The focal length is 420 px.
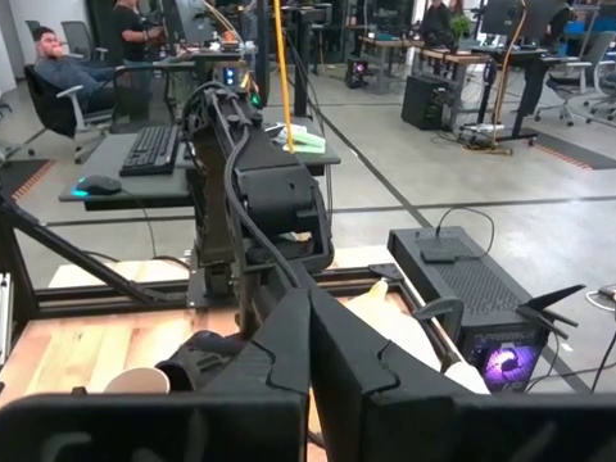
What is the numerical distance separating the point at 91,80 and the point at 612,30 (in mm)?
6119

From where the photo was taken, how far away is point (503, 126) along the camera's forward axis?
5.065 meters

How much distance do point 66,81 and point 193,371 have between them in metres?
3.997

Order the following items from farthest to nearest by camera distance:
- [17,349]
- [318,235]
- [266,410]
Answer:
[17,349], [318,235], [266,410]

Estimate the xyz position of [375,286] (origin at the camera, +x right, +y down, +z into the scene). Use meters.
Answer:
(0.125, 0.106, 0.804)

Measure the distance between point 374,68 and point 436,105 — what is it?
1540 millimetres

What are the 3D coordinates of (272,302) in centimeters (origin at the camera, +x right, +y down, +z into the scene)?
(-2.8, 5.6, 32.7)

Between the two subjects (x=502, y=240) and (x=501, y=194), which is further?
(x=501, y=194)

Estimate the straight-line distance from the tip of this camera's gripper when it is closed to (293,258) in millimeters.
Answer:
235

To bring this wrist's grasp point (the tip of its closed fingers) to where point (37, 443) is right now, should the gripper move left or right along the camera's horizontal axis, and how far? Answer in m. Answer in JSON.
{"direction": "left", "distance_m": 0.026}

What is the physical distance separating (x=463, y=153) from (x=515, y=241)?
1.879 metres

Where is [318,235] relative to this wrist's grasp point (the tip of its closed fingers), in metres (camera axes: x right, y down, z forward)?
(0.007, -0.016, 0.243)

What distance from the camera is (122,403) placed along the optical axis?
0.035 meters

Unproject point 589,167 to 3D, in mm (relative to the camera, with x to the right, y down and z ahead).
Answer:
(2683, -605, 4226)

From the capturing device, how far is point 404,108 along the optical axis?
18.837 feet

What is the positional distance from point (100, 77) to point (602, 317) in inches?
165.46

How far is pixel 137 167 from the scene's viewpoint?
4.081 feet

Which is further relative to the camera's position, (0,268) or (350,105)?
(350,105)

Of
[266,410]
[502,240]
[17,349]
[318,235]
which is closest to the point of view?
[266,410]

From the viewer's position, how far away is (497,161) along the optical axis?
14.350 feet

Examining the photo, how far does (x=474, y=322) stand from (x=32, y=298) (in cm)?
99.5

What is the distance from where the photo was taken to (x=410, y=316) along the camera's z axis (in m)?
0.784

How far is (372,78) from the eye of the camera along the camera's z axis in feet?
21.724

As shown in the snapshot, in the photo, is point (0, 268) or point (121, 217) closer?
point (0, 268)

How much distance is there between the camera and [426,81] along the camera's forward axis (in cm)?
529.8

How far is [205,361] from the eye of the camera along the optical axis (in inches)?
15.87

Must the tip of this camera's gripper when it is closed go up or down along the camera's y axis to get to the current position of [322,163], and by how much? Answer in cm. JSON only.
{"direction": "up", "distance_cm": 21.0}
